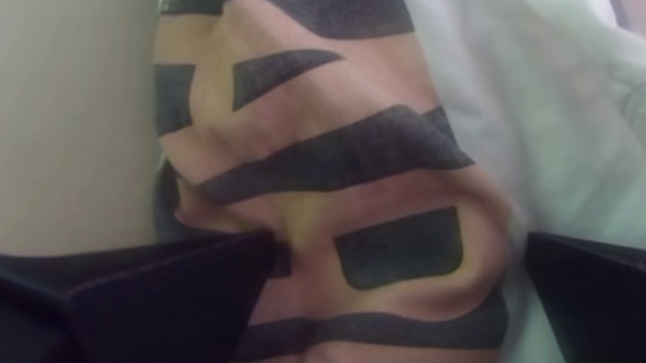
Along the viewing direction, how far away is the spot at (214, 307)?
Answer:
8.1 centimetres
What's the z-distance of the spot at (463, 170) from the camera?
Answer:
8.5 centimetres
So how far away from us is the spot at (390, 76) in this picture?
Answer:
9.1 centimetres
